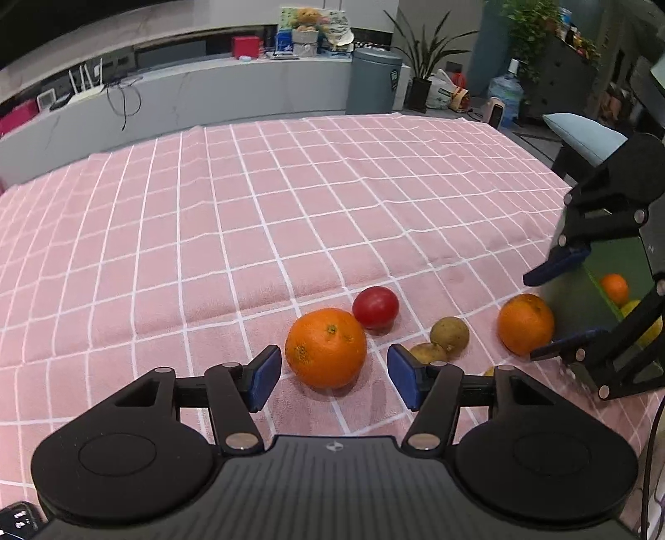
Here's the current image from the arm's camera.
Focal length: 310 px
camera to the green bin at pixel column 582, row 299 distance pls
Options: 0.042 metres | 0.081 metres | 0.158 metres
0.158 metres
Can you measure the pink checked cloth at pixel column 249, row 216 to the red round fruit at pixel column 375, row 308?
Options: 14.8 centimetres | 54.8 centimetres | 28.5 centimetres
14.8 centimetres
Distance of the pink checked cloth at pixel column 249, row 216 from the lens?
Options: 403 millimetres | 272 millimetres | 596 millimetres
272 millimetres
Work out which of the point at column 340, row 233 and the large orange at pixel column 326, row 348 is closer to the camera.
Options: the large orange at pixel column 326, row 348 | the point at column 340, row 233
the large orange at pixel column 326, row 348
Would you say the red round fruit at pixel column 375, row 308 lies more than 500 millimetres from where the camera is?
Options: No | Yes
No
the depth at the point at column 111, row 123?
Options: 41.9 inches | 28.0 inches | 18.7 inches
41.9 inches
